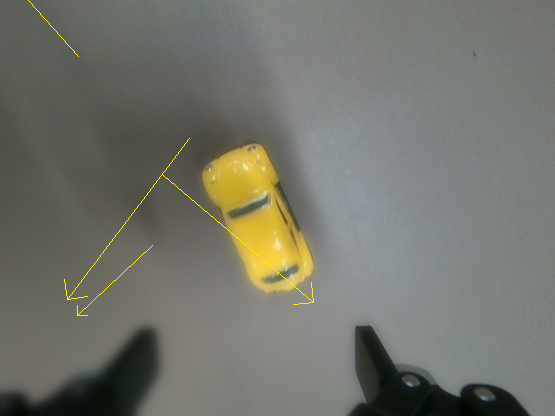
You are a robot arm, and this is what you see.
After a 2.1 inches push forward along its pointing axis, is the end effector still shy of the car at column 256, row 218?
No
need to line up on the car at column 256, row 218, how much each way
To aim the arm at the car at column 256, row 218, jog it 0 inches to the left and 2 inches up.
